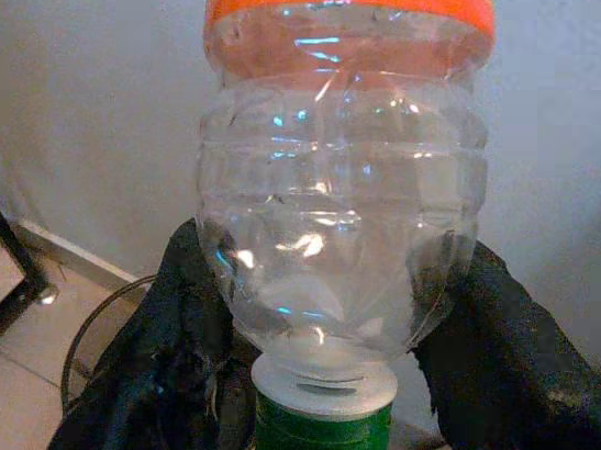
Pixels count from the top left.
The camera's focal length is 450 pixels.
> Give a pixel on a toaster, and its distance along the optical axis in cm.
I can't spot any toaster.
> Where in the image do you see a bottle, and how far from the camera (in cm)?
[341, 169], 7 centimeters
